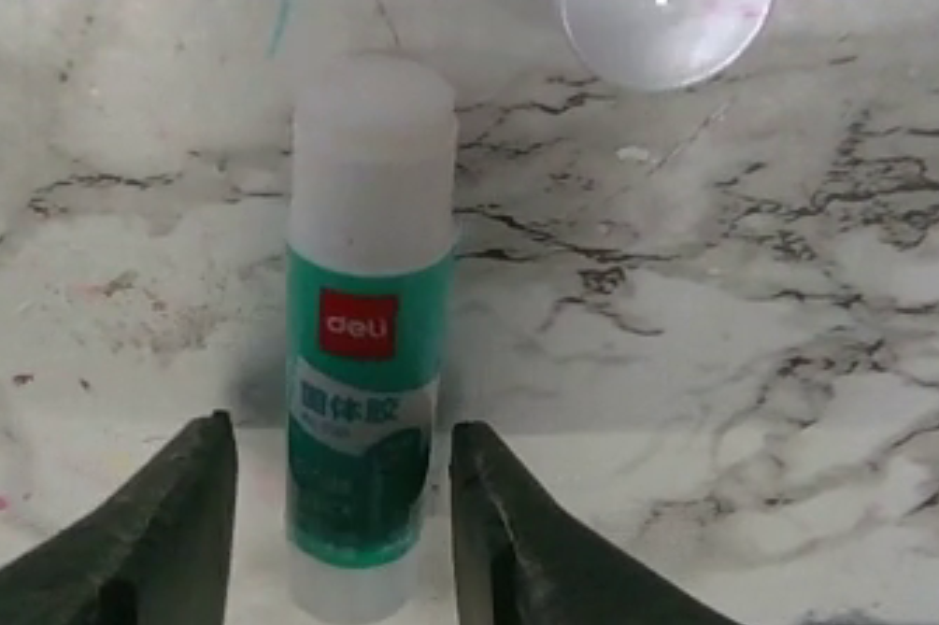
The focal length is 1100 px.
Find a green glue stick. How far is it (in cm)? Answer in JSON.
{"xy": [371, 225], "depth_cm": 11.6}
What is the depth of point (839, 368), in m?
0.148
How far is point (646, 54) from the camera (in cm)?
10.1
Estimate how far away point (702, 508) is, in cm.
16.5
